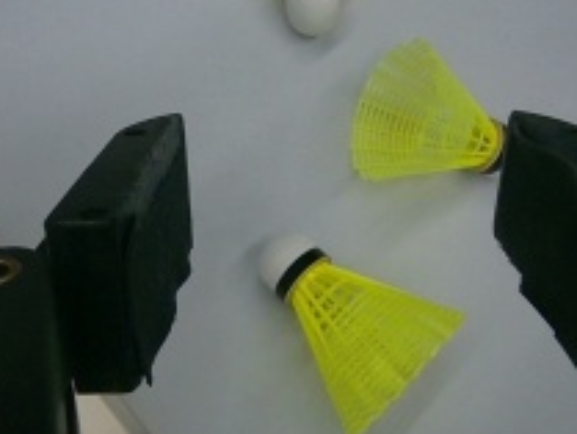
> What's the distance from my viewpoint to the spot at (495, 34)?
Relative to the camera, the spot at (495, 34) sits at a depth of 0.33m.
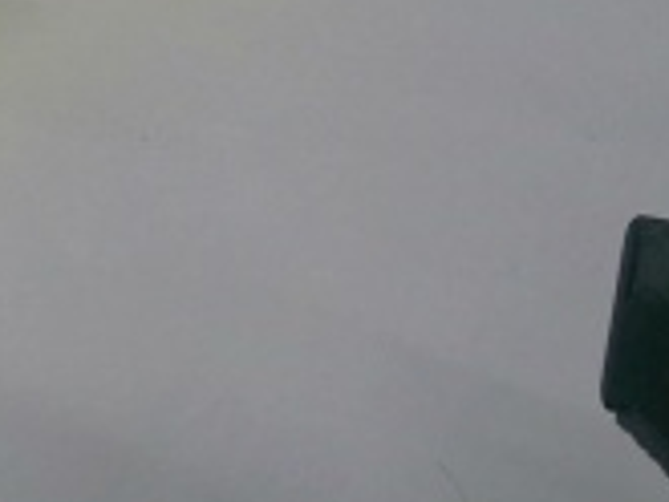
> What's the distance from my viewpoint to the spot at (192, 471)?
Relative to the camera, the spot at (192, 471) sits at a depth of 0.15m.
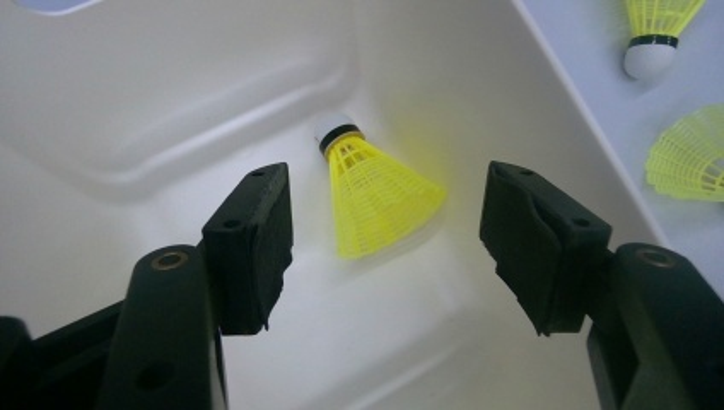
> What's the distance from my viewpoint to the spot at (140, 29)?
Relative to the camera, the spot at (140, 29) sits at a depth of 0.18m.
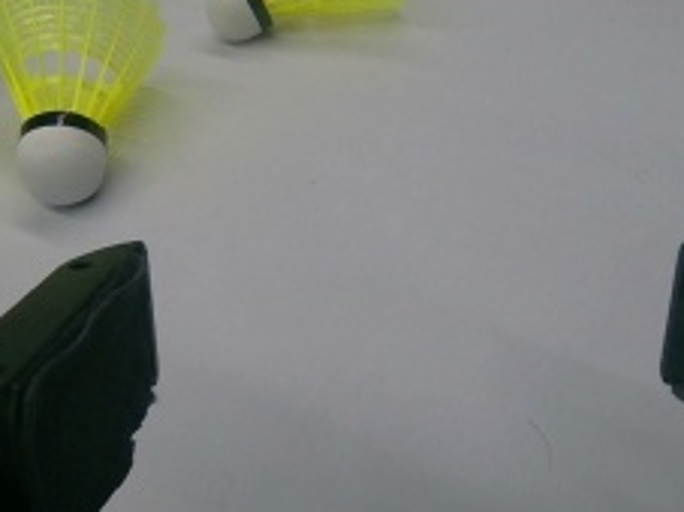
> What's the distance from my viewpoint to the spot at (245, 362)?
Relative to the camera, the spot at (245, 362) sits at a depth of 0.17m.
